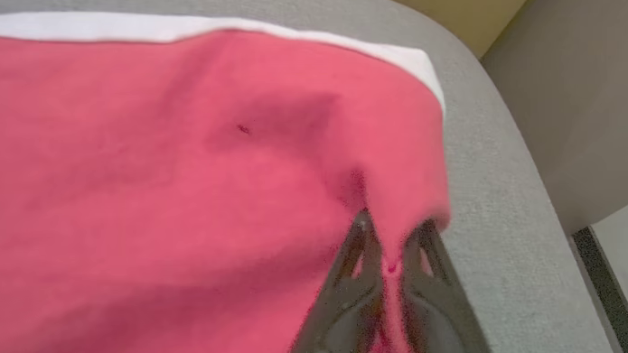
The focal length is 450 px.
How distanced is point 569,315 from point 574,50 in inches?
13.86

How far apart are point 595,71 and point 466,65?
205 millimetres

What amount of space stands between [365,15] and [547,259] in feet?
0.698

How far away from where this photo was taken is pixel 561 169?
49.2cm

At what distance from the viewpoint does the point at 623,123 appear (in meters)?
0.415

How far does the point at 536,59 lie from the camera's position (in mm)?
507

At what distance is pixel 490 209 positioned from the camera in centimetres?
25.3

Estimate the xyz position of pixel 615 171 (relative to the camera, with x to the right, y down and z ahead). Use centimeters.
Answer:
(38.0, -0.7, 51.0)

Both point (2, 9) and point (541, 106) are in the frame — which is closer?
point (2, 9)

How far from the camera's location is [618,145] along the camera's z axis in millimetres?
455

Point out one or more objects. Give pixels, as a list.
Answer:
- white band [82,28]

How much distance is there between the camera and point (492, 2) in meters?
0.464

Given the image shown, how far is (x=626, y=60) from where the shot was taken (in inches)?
15.82

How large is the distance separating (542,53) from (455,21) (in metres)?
0.119

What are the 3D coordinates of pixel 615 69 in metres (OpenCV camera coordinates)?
(0.307, -0.111, 0.413)

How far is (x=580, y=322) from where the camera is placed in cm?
22.5
